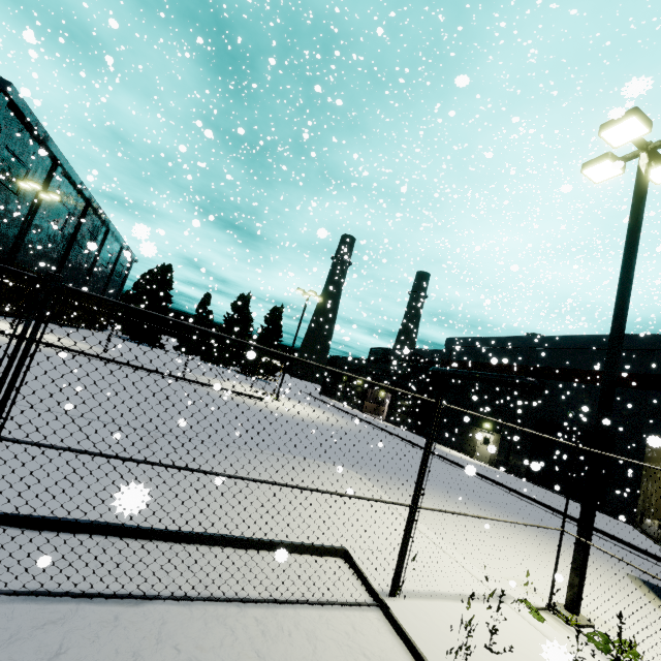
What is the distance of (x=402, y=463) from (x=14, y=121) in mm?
36662

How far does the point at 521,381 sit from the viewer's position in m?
25.5

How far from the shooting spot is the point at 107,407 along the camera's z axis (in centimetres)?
1126

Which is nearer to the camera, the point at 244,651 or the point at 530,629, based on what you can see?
the point at 244,651

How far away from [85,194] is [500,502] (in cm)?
4801

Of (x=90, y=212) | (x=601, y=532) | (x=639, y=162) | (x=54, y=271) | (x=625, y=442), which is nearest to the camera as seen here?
(x=639, y=162)

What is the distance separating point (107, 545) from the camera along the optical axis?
4.32m

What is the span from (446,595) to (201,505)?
4.28 metres

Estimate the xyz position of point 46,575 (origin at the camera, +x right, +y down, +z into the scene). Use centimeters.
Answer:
(-305, 264, 356)

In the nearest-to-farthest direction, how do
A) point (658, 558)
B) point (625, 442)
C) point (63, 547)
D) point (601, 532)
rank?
point (63, 547)
point (658, 558)
point (601, 532)
point (625, 442)

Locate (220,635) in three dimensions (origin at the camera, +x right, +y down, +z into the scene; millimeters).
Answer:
(-1151, 3194, 3459)

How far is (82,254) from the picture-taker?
44.7 m

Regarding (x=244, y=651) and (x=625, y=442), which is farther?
(x=625, y=442)

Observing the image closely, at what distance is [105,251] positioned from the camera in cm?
5331

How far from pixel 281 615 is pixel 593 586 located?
8.75 meters

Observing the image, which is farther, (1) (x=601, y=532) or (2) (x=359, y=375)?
(2) (x=359, y=375)

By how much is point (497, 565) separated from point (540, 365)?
73.1ft

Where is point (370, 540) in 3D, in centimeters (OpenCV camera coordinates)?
(77, 407, 639)

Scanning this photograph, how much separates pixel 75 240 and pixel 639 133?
5070 cm

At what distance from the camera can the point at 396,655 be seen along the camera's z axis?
389 cm

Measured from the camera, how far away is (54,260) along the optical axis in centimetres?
3803

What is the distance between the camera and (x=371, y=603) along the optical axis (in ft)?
15.2

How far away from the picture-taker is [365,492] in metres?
9.41
